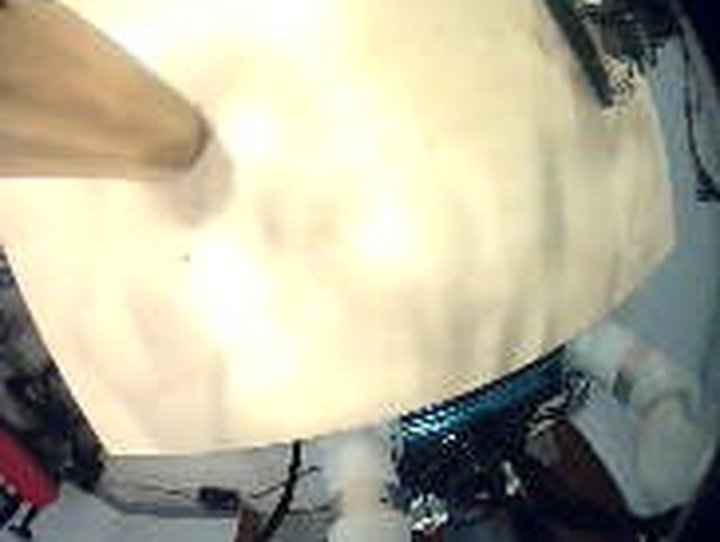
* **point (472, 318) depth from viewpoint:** 15.5 in
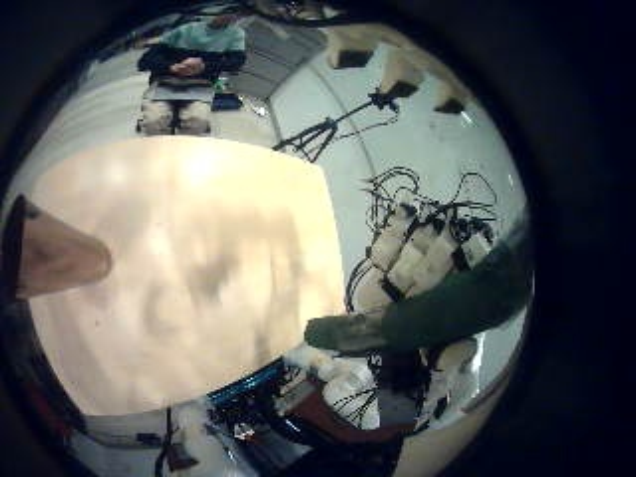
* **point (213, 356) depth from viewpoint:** 14.2 in
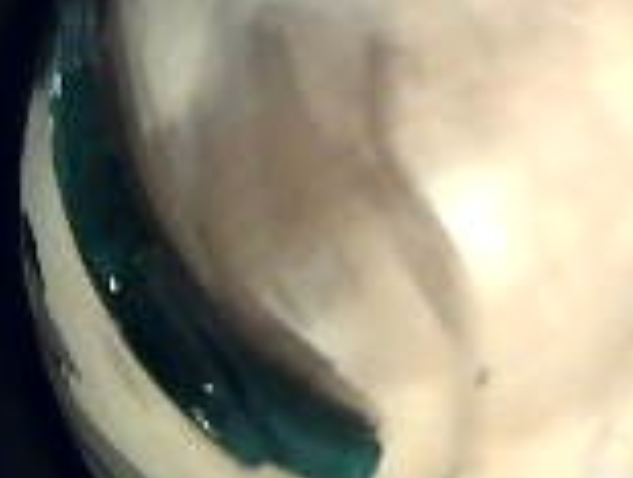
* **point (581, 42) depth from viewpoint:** 3.1 in
